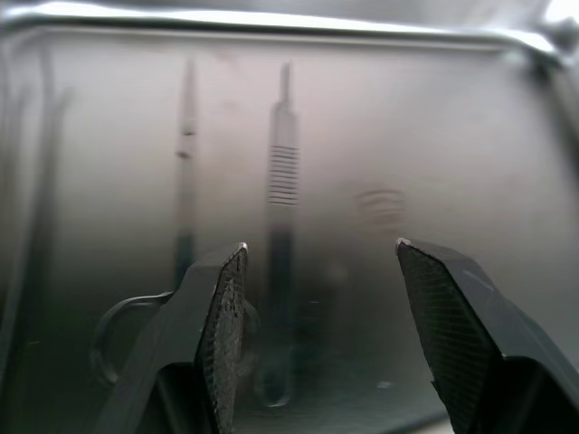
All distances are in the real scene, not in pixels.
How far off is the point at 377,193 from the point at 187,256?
0.242ft

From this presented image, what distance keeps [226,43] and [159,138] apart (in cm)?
5.2

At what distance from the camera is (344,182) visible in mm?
136

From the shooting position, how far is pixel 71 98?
0.12 meters

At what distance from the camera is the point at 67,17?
0.419 feet

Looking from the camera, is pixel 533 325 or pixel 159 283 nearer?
pixel 533 325

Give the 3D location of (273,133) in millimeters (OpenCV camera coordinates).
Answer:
(-7, -32, 137)

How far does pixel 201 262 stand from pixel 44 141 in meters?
0.08

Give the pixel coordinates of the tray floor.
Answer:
(406, 117)

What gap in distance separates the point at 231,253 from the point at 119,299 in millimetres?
43

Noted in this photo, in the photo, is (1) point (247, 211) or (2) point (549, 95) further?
(2) point (549, 95)

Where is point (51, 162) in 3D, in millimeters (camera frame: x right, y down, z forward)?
(-78, -18, 114)

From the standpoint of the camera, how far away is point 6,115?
114 mm

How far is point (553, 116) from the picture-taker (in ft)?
0.63

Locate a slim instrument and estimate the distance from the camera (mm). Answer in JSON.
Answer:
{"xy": [282, 162], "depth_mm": 133}

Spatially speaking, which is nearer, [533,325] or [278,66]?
[533,325]

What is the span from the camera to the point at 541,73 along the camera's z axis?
0.20 metres

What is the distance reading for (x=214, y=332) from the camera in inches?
2.60

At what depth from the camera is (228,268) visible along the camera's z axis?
7.9 centimetres
